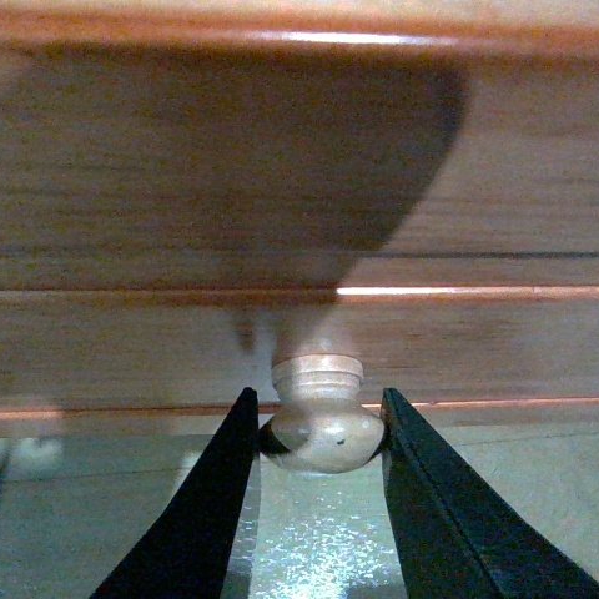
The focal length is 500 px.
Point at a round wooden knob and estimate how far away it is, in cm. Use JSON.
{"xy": [323, 431], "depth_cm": 8.4}
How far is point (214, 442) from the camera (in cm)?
7.7
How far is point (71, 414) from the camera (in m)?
0.128
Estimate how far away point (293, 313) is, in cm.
7.7
